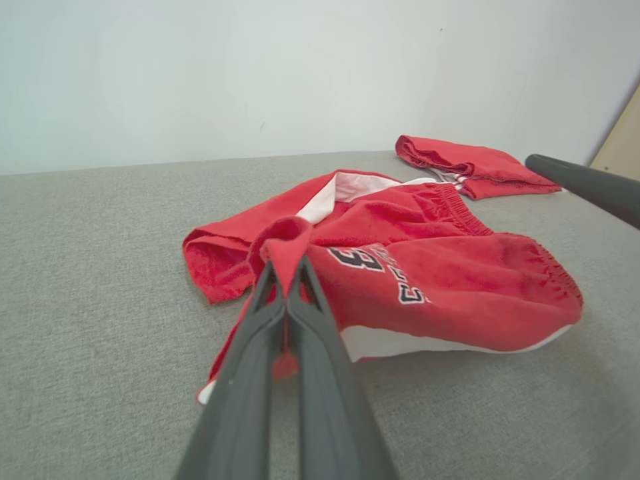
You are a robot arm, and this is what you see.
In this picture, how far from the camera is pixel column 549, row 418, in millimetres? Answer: about 223 millimetres
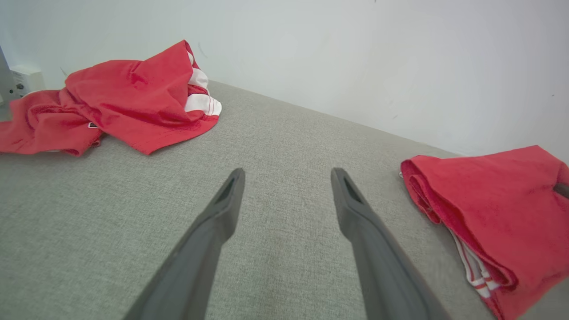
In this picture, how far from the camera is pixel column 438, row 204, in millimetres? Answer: about 228 millimetres
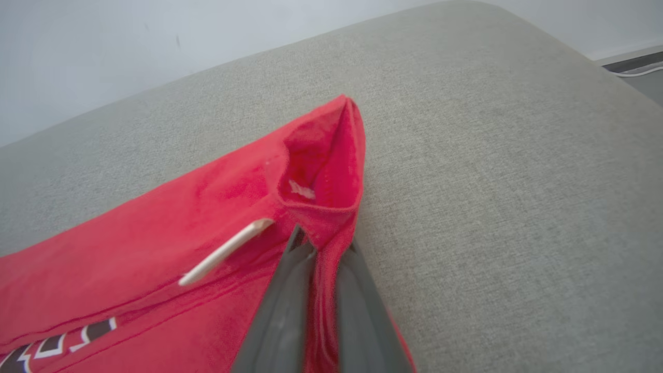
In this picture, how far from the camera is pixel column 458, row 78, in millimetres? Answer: about 198 millimetres
